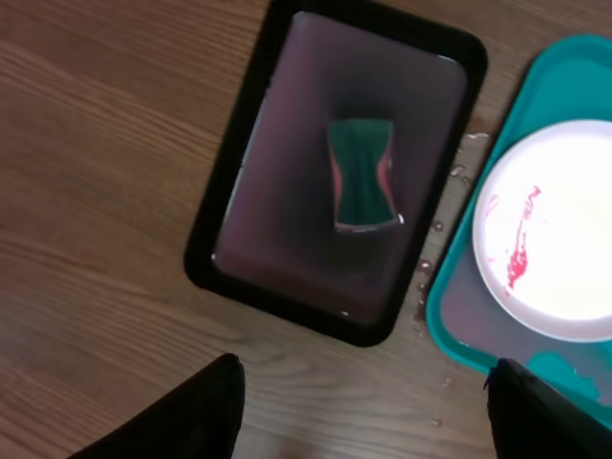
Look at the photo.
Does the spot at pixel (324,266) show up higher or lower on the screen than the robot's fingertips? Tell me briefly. In the image, the spot at pixel (324,266) appears higher than the robot's fingertips.
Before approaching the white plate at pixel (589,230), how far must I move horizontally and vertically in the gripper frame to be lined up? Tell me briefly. Shift 19.6 centimeters right and 8.8 centimeters down.
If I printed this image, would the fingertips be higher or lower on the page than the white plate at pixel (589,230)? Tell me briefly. The fingertips are lower in the image.
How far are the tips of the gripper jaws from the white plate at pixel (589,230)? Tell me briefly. Around 33.7 centimeters, I'd say.
